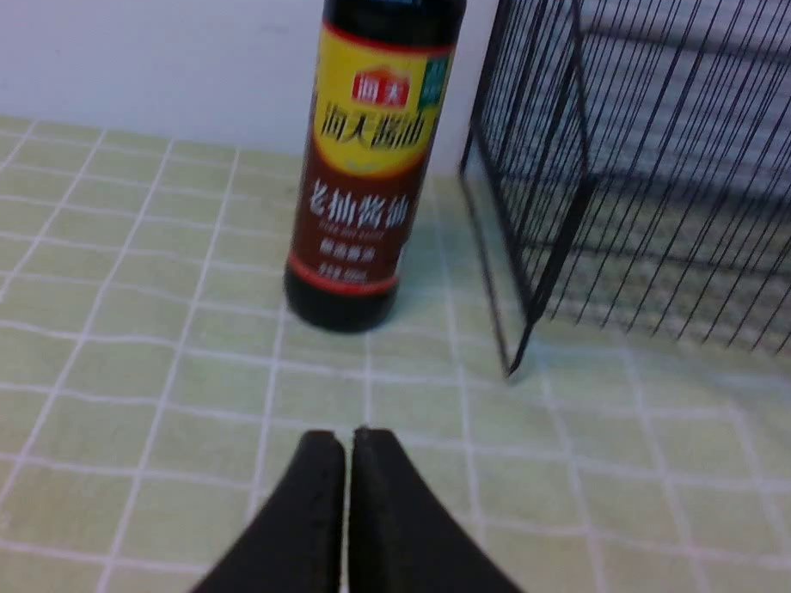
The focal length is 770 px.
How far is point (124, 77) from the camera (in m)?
0.551
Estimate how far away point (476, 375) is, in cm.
41.2
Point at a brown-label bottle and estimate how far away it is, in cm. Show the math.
Pixel: (382, 74)
Opposite edges: (309, 139), (428, 157)
Size in pixels = √((428 − 309)² + (157 − 139)²) = 120 px
Physical size ≈ 5.7 cm
Depth = focal length × physical size ÷ size in pixels = 770 × 5.7 ÷ 120 = 36.6 cm
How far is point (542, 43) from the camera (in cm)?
48.8
